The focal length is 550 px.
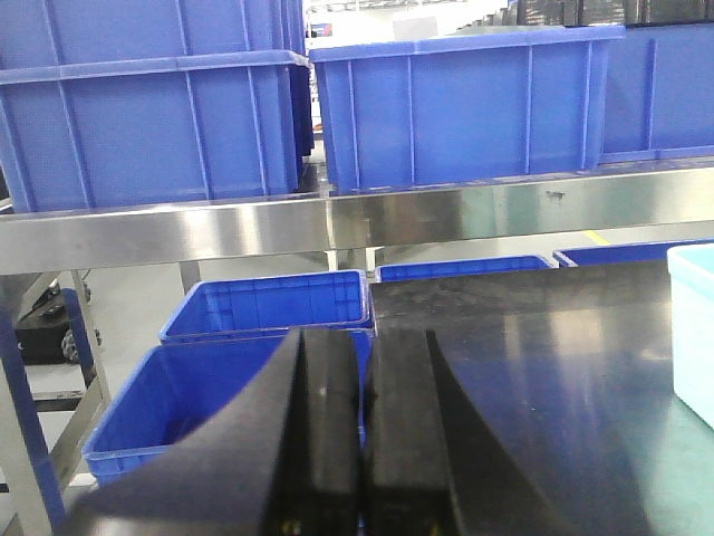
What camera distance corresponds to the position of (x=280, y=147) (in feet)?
2.056

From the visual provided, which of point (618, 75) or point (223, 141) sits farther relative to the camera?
point (618, 75)

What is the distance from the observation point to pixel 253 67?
59.8cm

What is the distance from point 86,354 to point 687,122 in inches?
52.36

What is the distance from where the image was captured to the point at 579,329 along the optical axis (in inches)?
18.98

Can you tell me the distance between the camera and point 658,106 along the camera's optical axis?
739 mm

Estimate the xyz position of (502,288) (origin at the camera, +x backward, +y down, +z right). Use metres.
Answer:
(-0.586, 0.049, 0.166)

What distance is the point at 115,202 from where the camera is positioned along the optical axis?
2.104ft

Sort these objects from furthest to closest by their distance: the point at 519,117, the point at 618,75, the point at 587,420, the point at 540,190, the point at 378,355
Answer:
the point at 618,75, the point at 519,117, the point at 540,190, the point at 587,420, the point at 378,355

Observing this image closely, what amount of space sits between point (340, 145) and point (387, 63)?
0.105 meters

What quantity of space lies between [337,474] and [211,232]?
53.7 cm

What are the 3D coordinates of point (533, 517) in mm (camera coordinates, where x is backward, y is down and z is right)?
(-67, 33, 23)

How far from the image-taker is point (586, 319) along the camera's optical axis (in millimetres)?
501

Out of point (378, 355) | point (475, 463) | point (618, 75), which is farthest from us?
point (618, 75)

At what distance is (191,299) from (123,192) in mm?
667

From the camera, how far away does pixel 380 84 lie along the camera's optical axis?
622mm

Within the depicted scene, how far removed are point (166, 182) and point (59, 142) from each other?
4.82 inches

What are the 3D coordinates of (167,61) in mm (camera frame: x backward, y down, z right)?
(-583, -191, -188)

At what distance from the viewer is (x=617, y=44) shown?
0.716m

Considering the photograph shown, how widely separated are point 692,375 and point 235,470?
0.368 m

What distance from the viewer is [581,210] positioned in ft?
1.948

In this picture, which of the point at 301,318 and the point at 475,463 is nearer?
the point at 475,463

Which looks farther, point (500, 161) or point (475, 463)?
point (500, 161)
